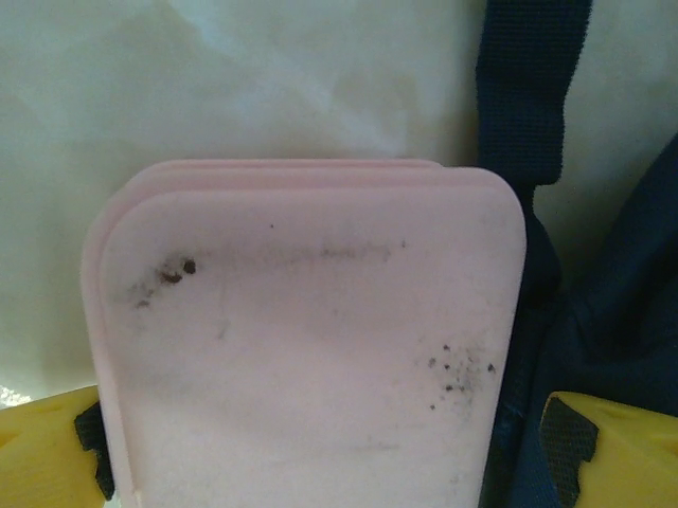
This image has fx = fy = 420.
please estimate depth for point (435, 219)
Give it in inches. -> roughly 3.1 inches
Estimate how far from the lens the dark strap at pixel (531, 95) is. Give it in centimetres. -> roughly 9.9 centimetres
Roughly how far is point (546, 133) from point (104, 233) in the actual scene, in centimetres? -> roughly 9.9 centimetres
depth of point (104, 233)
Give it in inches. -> roughly 2.7 inches
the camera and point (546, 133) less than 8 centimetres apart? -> no
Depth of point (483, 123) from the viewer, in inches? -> roughly 4.0 inches
